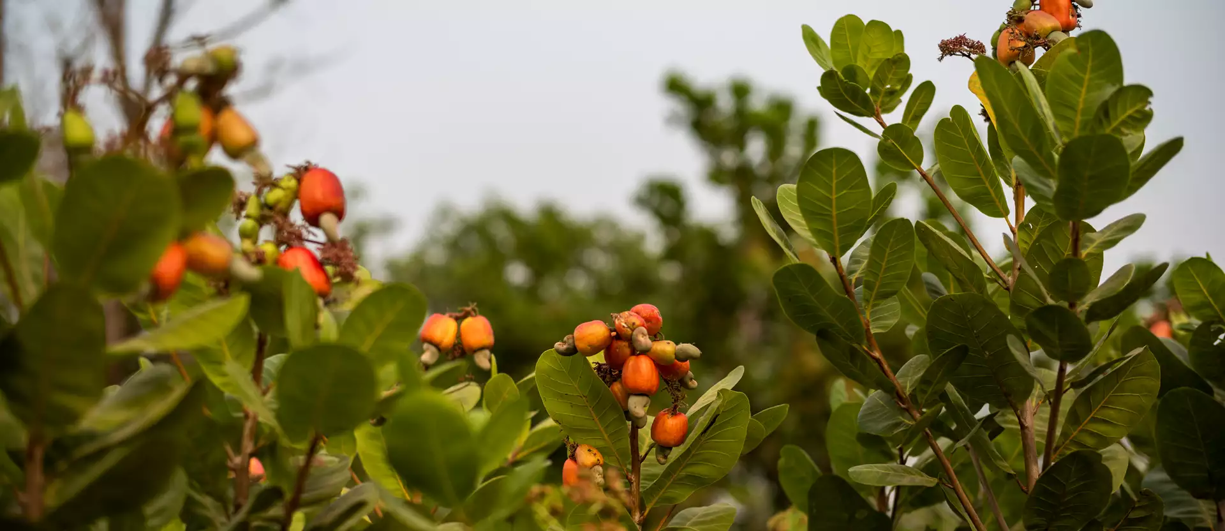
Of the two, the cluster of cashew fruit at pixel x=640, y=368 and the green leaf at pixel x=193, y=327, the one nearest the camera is the green leaf.
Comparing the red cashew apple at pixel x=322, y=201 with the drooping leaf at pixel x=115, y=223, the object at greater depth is the red cashew apple.
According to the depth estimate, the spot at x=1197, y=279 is 121.0 centimeters from the camera.
